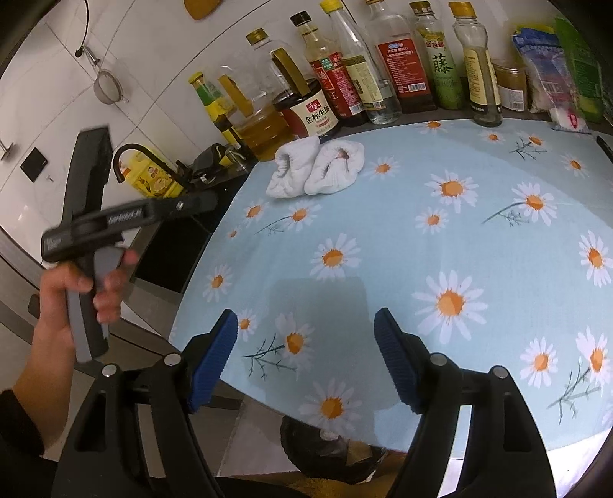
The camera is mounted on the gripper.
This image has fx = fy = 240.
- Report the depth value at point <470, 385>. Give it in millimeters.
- 61 mm.
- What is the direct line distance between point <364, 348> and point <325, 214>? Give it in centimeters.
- 18 cm.
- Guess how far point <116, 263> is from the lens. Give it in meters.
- 0.17 m.
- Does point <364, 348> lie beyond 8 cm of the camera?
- Yes.
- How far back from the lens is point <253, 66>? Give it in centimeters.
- 33 cm.
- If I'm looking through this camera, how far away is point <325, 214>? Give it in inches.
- 12 in.
